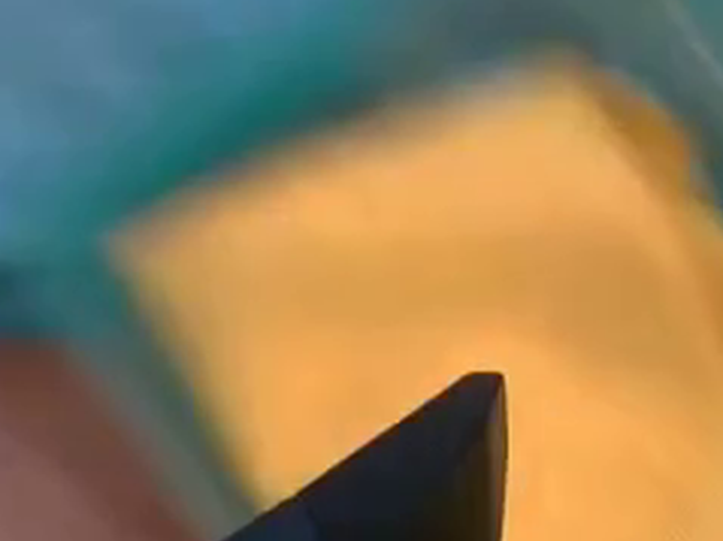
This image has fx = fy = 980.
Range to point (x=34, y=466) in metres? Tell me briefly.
Roughly 0.336 m.

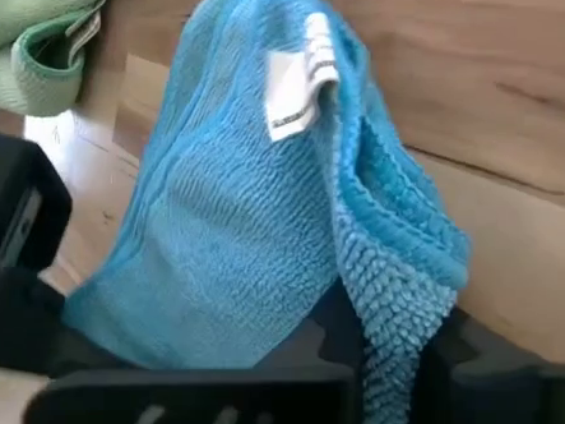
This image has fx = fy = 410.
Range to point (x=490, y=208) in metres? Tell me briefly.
Roughly 0.085 m.

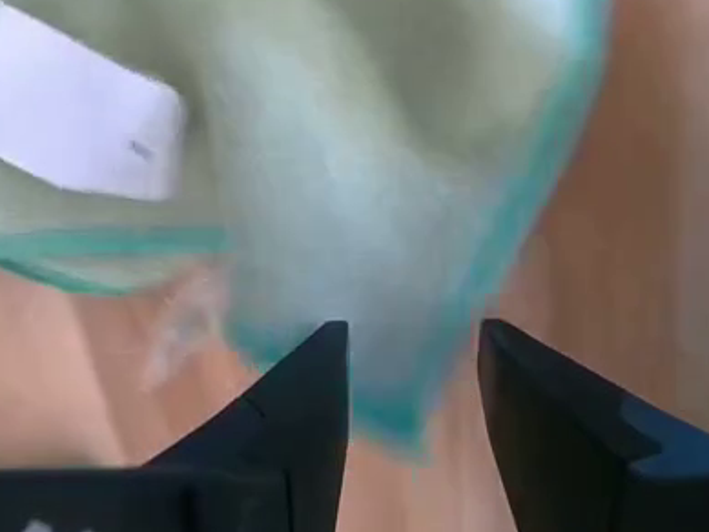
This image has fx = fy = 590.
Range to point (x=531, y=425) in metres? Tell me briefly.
Roughly 0.080 m.

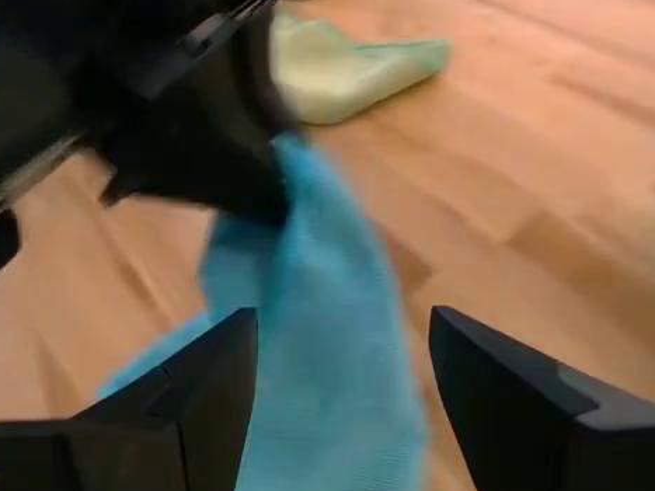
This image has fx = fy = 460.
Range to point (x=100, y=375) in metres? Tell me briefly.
Roughly 0.354 m.

